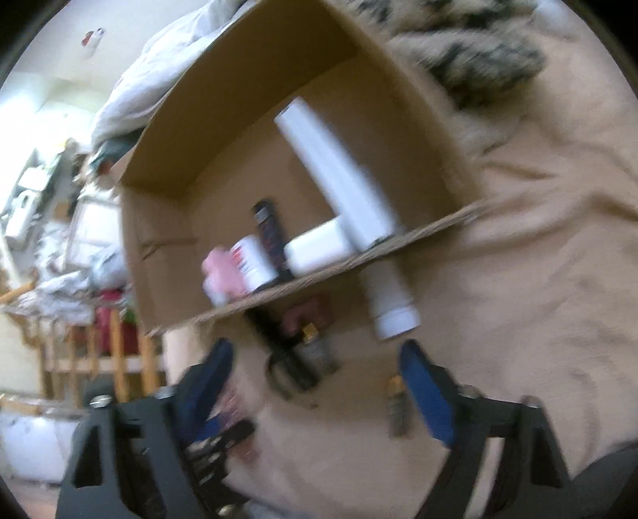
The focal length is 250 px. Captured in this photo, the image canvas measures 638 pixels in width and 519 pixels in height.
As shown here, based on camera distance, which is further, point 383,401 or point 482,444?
point 383,401

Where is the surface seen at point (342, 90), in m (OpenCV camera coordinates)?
(0.022, -0.159, 0.165)

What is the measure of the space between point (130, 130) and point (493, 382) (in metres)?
0.744

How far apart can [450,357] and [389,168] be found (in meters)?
0.134

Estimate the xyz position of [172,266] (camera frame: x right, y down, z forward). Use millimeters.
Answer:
(-167, -13, 248)

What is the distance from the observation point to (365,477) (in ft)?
0.465

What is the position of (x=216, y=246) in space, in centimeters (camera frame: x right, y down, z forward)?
(-11.6, -3.6, 26.5)

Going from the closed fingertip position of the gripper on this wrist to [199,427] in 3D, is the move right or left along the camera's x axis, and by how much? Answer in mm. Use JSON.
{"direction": "left", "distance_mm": 42}

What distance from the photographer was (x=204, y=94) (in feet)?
0.494

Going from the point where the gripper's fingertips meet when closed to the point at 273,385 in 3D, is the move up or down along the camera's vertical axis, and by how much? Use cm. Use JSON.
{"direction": "down", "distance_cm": 6.0}

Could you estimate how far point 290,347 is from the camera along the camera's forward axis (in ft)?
0.614

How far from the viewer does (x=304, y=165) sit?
194 millimetres

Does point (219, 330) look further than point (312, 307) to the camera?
Yes

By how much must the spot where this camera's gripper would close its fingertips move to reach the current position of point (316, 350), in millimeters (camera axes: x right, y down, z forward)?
(-2, 19, 50)

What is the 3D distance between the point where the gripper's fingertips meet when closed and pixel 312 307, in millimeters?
59

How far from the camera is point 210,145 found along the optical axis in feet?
0.736

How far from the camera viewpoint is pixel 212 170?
25.6 centimetres

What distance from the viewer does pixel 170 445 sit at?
0.046 metres

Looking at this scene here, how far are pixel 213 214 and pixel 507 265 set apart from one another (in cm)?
28.6

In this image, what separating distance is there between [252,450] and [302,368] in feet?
0.428

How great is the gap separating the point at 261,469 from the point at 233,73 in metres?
0.373

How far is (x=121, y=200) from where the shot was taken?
0.204m

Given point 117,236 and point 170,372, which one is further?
point 117,236

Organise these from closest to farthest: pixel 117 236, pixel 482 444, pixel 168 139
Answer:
pixel 482 444 → pixel 168 139 → pixel 117 236

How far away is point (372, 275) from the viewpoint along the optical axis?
5.85 inches

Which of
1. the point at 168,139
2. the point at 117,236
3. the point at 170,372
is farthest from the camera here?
the point at 117,236

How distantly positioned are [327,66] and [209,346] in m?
0.322
